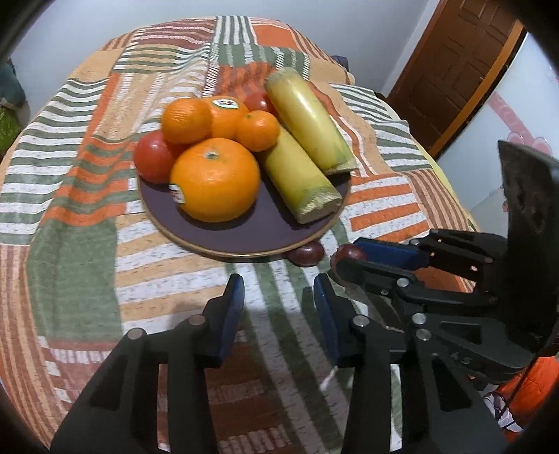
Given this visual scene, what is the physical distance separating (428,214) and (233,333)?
0.242 meters

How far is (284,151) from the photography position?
0.518 ft

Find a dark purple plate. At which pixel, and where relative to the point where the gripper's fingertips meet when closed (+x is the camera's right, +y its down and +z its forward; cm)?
(245, 238), offset (-2.4, -2.6, 1.5)

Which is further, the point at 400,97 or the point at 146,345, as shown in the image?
the point at 400,97

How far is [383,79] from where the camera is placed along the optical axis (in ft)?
5.225

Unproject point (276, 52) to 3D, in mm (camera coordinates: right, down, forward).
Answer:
(-8, -356, 338)

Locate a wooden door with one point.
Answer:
(454, 70)

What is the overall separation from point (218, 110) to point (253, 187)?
0.233ft

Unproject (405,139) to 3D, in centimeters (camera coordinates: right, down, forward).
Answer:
(21.4, -14.7, 30.1)

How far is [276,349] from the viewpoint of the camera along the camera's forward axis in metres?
0.114

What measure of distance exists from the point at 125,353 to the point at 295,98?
0.199m

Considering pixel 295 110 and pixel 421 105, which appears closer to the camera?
pixel 295 110

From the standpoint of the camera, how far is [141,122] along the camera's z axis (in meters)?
0.192

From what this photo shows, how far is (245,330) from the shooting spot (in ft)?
0.389

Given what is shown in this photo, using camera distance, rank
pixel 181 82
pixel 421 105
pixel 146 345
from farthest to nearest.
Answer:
pixel 421 105 → pixel 181 82 → pixel 146 345

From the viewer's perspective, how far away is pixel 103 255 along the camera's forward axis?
12.1cm

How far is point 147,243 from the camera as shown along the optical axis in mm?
133

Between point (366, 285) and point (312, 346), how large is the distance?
1.98 inches

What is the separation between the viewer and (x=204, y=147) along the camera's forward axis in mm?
128
